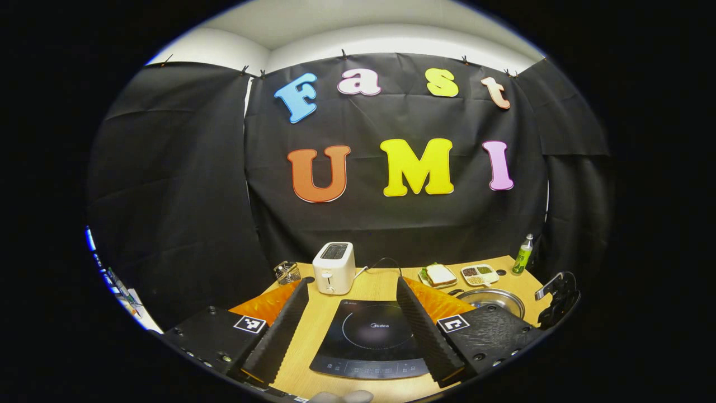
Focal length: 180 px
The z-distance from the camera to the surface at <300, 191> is 83 centimeters.
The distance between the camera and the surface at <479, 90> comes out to 63 centimeters.
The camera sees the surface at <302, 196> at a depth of 83 centimeters.
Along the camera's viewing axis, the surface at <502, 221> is 72 centimeters out.
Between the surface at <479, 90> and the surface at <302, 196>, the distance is 120 centimeters.
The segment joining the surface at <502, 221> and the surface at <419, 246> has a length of 50 centimeters.
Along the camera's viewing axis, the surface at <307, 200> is 83 centimeters out.
